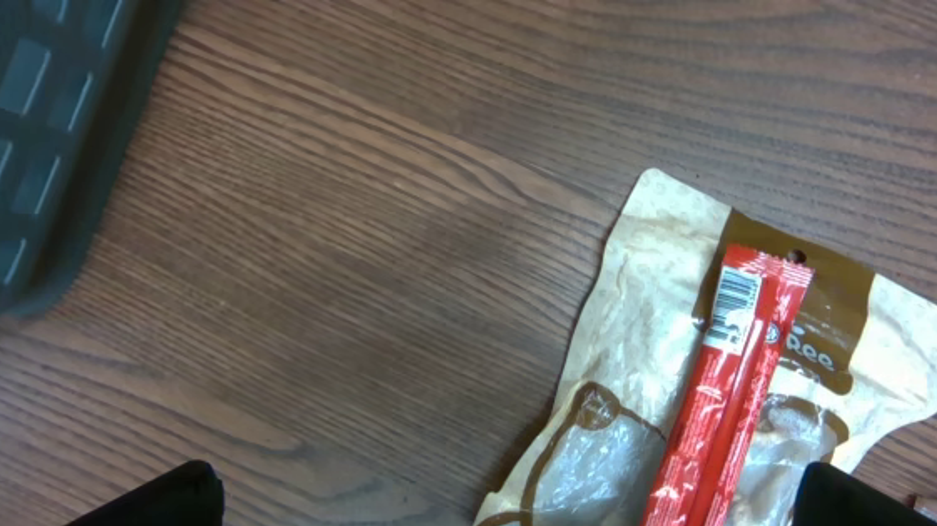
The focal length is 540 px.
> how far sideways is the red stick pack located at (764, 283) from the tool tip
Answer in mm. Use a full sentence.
Seen from the wrist camera, the red stick pack located at (764, 283) is offset from the fingertips by 104 mm to the right.
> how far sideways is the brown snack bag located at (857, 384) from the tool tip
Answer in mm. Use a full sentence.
Seen from the wrist camera, the brown snack bag located at (857, 384) is offset from the fingertips by 149 mm to the right.
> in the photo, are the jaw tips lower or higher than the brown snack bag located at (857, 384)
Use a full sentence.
The jaw tips are lower in the photo.
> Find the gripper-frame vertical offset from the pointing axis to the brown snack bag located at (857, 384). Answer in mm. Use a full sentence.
For the arm to point straight at the brown snack bag located at (857, 384), its up/down shift in the gripper frame is 57 mm down.
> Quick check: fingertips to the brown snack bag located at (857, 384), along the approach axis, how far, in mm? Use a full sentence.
The along-axis distance from the fingertips to the brown snack bag located at (857, 384) works out to 116 mm.
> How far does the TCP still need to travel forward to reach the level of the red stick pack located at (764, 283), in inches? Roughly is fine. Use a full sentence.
The forward offset of the red stick pack located at (764, 283) from the gripper's fingertips along the gripper's axis is 5 in.
